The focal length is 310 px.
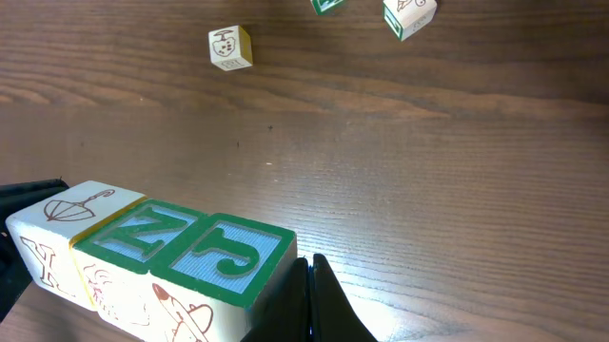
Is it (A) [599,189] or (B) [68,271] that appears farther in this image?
(A) [599,189]

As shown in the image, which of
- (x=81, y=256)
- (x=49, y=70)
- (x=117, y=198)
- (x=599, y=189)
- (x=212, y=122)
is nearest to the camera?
(x=81, y=256)

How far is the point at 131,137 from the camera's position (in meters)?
0.341

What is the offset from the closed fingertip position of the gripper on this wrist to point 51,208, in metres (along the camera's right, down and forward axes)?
(-0.082, -0.022, 0.006)

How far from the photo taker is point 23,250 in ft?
0.324

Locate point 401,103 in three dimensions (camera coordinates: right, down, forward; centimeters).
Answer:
(8.7, -5.9, 27.1)

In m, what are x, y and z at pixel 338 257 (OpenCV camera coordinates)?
(0.034, 0.082, 0.287)

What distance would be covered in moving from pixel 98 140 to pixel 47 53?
131 mm

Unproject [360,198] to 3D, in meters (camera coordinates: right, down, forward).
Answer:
(0.053, 0.026, 0.281)

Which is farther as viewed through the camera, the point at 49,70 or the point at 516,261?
the point at 49,70

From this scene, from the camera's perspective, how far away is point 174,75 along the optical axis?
327 millimetres

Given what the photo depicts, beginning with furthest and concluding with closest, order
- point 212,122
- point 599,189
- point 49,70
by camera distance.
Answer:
point 49,70, point 212,122, point 599,189

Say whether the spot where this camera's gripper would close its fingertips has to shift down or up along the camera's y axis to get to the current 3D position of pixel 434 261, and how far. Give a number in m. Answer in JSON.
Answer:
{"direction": "down", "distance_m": 0.045}

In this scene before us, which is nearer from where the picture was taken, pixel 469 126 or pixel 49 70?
pixel 469 126

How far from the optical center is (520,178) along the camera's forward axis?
9.81 inches

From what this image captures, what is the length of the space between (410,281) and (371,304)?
4.1 cm

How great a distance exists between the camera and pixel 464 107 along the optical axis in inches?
10.19

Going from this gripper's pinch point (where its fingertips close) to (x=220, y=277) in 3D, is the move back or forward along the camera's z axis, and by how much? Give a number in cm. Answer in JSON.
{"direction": "back", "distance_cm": 1.9}

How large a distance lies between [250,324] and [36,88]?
0.457 m

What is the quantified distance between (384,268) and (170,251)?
0.232m

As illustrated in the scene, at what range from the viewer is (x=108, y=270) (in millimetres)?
82

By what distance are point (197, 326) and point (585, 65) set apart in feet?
1.041

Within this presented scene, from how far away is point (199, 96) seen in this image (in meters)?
0.320

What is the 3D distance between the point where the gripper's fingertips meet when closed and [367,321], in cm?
22.2

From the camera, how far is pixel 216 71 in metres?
0.315

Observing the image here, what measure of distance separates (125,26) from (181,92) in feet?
0.351

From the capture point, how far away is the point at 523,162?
249 millimetres
